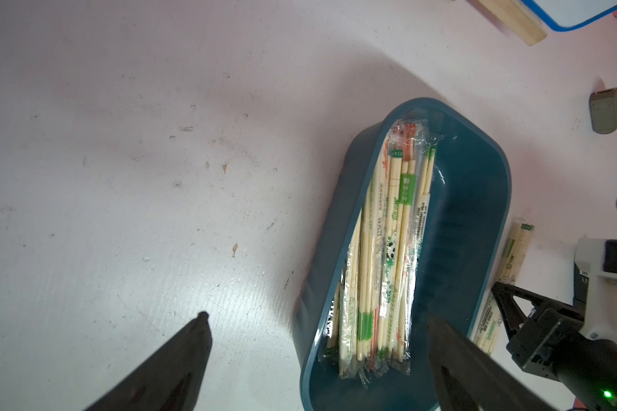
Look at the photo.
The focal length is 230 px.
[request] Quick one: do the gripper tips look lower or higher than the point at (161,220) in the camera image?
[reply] In the camera image, the gripper tips appear lower than the point at (161,220).
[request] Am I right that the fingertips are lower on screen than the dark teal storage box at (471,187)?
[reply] Yes.
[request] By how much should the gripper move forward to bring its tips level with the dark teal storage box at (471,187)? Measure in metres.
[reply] 0.163 m or so.
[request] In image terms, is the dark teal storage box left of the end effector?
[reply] no
